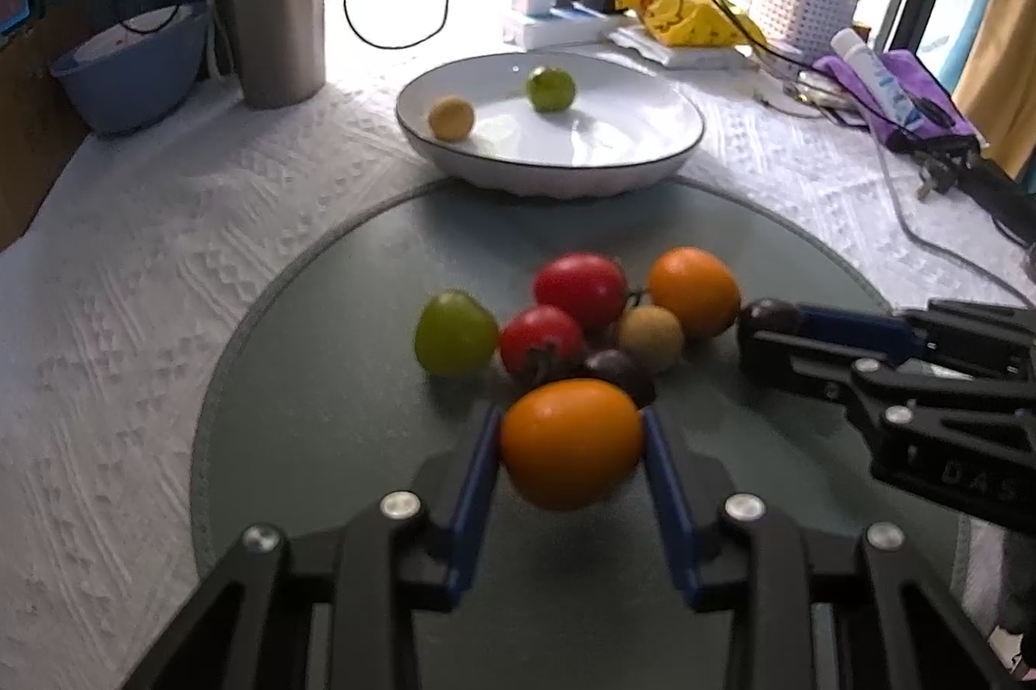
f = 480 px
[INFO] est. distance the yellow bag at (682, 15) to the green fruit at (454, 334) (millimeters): 381
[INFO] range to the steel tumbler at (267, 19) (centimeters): 23.7
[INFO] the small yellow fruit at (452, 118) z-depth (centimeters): 24.4
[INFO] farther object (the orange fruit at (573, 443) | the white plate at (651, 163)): white plate
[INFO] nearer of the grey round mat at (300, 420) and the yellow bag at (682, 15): grey round mat
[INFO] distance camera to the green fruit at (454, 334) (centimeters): 14.5
